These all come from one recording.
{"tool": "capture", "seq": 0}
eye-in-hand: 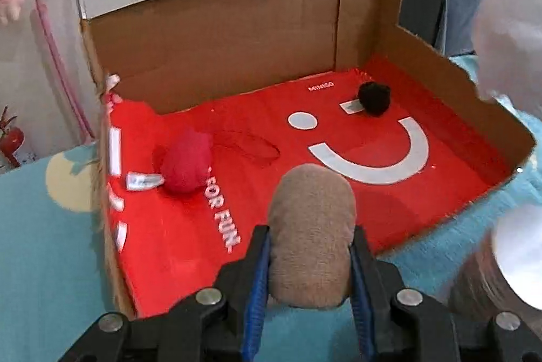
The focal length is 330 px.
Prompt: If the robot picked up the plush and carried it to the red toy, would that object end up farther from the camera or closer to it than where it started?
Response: Farther.

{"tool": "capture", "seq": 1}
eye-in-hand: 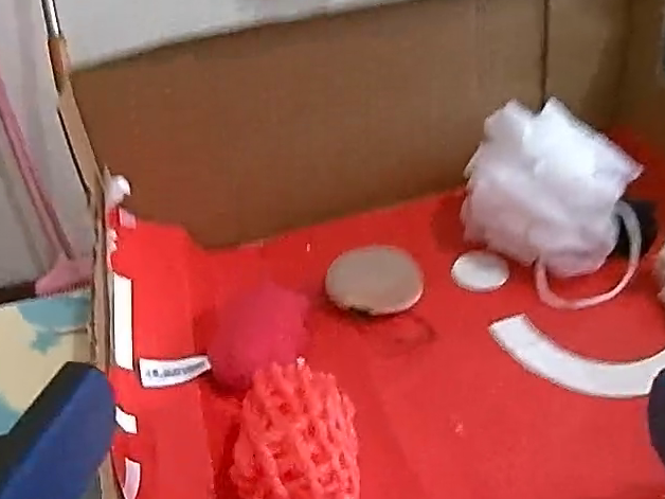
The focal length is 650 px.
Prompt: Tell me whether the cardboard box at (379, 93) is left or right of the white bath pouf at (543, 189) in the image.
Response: Left.

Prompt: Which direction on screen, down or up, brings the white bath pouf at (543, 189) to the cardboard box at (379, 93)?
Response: Up.

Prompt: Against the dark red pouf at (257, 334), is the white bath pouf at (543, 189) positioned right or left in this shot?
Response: Right.

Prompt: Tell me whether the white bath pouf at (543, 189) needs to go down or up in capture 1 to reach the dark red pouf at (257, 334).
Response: Down.

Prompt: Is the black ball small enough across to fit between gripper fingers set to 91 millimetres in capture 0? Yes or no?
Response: Yes.

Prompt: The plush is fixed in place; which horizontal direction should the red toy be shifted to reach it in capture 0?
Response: Right.

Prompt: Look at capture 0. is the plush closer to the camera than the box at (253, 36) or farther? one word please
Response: Closer.

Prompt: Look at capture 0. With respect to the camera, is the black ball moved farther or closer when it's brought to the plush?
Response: Closer.

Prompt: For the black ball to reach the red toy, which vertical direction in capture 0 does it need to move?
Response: Down.

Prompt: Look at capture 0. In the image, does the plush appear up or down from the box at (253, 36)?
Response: Down.

